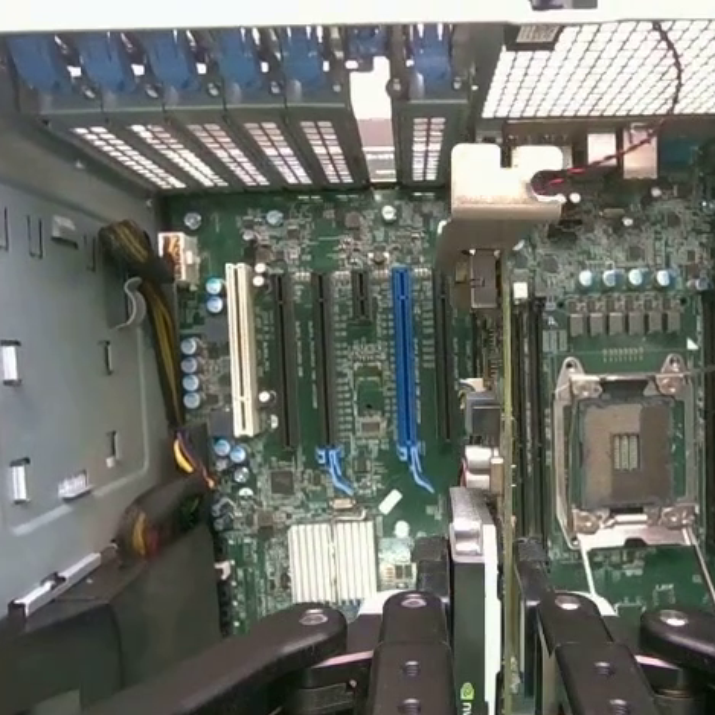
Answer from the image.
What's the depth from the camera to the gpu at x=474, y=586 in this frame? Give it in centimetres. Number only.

12.9

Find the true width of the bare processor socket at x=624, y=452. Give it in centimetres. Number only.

7.7

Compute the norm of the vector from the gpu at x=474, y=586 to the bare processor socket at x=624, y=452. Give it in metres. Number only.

0.211

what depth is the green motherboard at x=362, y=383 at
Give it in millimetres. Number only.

312

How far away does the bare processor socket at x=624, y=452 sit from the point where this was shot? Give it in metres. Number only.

0.320

